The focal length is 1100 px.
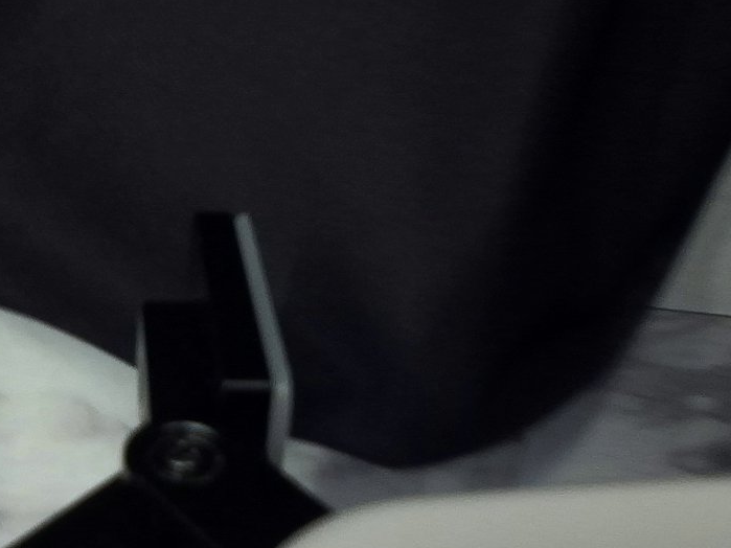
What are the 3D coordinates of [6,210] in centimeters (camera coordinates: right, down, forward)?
(-6.8, -1.2, 20.2)

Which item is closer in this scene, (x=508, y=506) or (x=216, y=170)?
(x=508, y=506)

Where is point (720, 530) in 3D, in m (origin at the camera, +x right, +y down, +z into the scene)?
(0.024, 0.018, 0.085)

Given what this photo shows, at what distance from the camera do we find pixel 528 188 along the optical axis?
204mm

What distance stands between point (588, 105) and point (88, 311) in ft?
0.330

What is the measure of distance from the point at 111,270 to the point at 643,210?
0.106m

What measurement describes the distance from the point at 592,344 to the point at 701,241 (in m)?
0.042

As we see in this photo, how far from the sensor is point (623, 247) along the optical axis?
23.6cm

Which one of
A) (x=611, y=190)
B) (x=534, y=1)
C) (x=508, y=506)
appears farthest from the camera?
(x=611, y=190)

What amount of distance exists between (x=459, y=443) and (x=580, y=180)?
5.4 centimetres

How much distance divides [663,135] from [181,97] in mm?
95

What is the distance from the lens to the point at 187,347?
5.08 inches

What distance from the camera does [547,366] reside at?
0.741ft

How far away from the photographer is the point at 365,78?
8.00 inches

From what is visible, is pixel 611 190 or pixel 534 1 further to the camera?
pixel 611 190

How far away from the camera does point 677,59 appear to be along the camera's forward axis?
23.3 centimetres

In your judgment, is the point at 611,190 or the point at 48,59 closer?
the point at 48,59

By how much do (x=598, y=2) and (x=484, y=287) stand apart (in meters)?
0.052

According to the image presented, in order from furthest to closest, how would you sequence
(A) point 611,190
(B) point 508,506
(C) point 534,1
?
(A) point 611,190, (C) point 534,1, (B) point 508,506

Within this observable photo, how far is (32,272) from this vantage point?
0.210 m

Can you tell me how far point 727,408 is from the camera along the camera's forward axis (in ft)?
0.911

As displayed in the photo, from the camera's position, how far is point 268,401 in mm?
112

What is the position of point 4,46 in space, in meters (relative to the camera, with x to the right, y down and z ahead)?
(-0.067, -0.043, 0.199)
